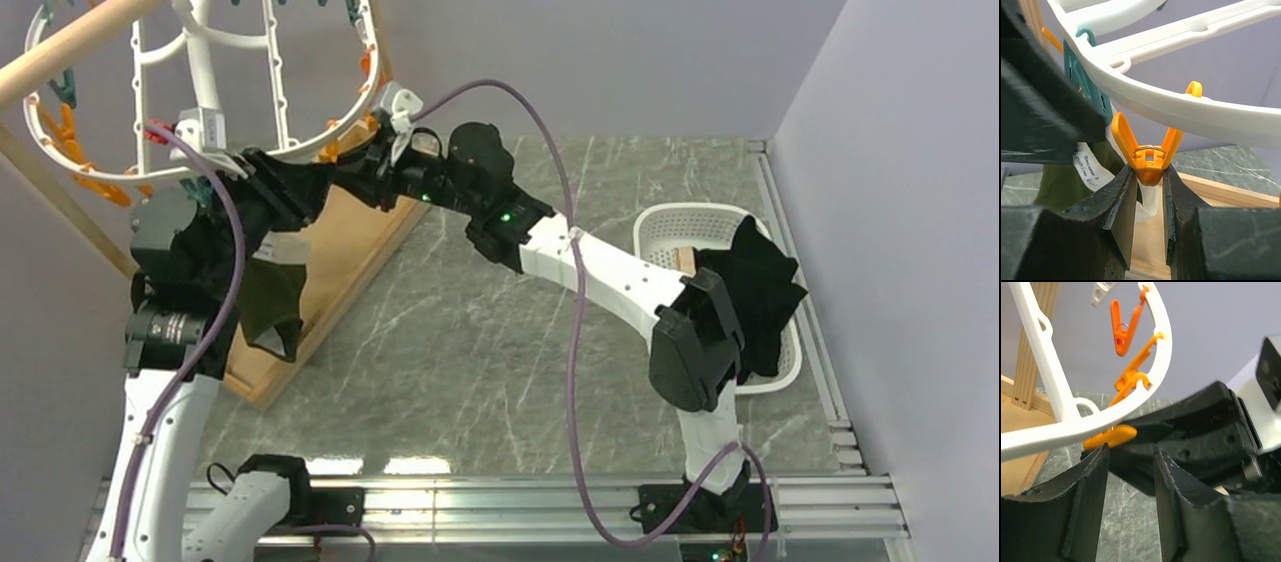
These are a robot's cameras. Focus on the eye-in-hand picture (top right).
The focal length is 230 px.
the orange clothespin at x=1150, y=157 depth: 5.0 inches.
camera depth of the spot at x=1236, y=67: 22.0 inches.
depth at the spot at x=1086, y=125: 4.7 inches.
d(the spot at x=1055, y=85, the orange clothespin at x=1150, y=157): 2.4 inches.
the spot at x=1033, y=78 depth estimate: 4.6 inches.
